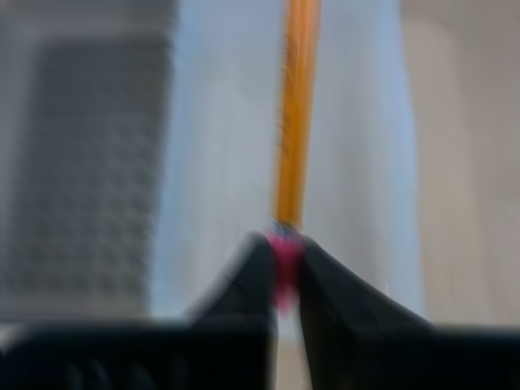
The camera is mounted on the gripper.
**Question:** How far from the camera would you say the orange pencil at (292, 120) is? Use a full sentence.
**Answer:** From the lens, the orange pencil at (292, 120) is about 3.3 inches away.

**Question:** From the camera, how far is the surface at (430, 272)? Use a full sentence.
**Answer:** Seen from the camera, the surface at (430, 272) lies at a depth of 7.9 inches.

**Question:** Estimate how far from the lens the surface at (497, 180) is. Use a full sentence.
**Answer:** The camera sees the surface at (497, 180) at a depth of 8.3 inches.

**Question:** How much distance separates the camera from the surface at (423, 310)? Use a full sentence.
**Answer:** The surface at (423, 310) is at a depth of 7.7 inches.

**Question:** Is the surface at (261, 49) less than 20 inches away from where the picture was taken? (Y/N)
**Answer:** Y.

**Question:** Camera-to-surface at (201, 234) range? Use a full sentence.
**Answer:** The surface at (201, 234) lies at roughly 8.5 inches from the camera.

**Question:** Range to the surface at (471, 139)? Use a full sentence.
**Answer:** The estimated depth of the surface at (471, 139) from the camera is 8.6 inches.

